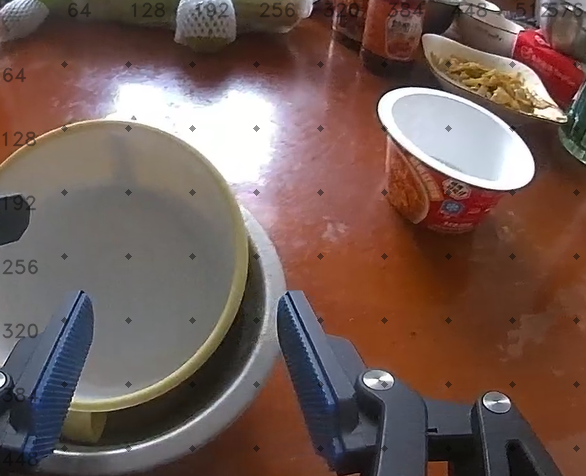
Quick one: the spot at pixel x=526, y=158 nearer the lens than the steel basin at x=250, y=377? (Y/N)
N
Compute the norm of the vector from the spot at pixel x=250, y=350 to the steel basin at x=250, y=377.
11 millimetres or so.
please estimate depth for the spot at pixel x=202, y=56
It's 384 millimetres away.
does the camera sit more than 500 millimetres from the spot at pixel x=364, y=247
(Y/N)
N
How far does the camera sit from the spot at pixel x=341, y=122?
329 millimetres.
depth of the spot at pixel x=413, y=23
Depth: 370 millimetres.
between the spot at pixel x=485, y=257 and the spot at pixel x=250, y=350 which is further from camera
The spot at pixel x=485, y=257 is further.
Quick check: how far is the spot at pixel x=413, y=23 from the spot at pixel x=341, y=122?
My estimate is 152 millimetres.
